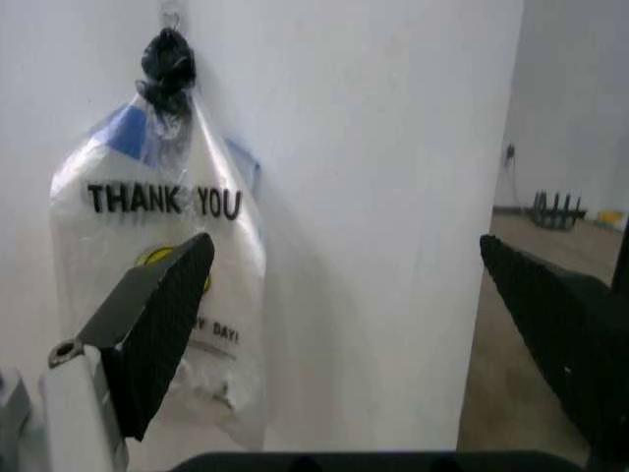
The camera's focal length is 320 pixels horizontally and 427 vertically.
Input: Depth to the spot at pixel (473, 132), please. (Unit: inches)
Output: roughly 19.8 inches
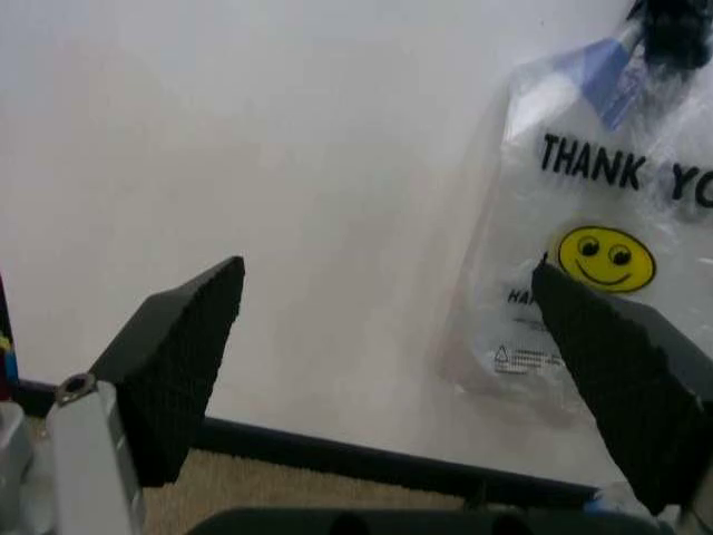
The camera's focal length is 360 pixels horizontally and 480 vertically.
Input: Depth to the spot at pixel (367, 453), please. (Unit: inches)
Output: roughly 23.6 inches
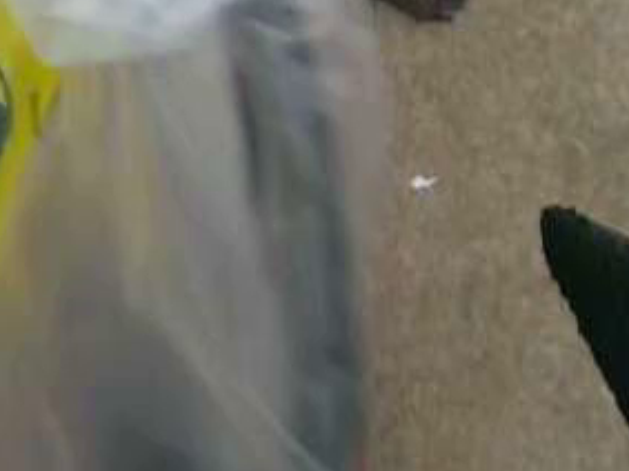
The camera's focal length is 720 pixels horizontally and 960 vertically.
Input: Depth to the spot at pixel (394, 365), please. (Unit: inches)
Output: roughly 14.0 inches
